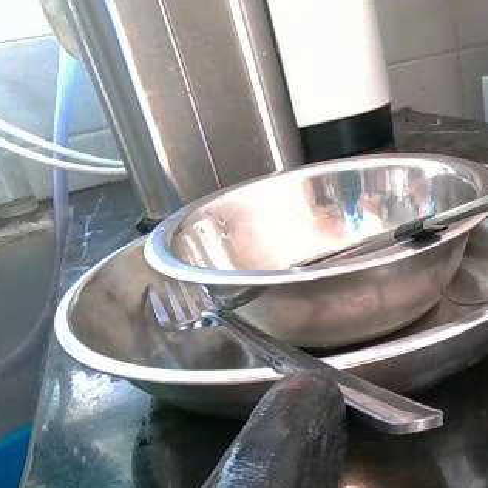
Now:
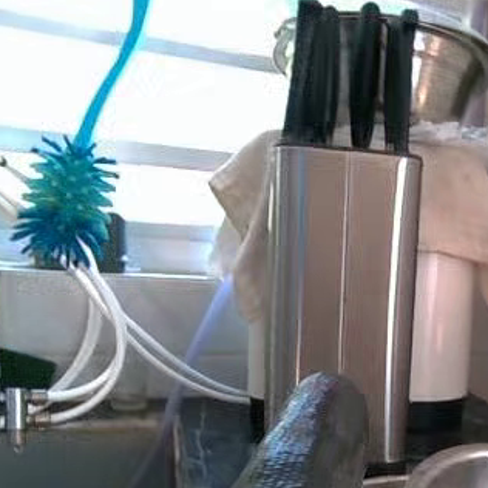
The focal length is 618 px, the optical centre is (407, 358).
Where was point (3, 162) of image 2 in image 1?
out of view
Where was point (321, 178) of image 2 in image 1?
out of view
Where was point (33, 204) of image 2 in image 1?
out of view
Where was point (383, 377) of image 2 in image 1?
[247, 85]
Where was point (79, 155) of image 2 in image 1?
out of view
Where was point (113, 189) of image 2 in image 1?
out of view
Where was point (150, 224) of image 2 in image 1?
out of view
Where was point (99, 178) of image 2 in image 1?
out of view
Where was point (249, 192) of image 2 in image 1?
out of view
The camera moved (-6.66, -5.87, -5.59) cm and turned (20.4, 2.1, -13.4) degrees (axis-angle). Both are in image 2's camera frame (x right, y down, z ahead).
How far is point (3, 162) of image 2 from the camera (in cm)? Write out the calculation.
Match in image 1: out of view, so can't triangulate
Depth ≈ 51.6 cm
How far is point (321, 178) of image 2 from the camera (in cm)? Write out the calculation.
Match in image 1: out of view, so can't triangulate
Depth ≈ 42.5 cm
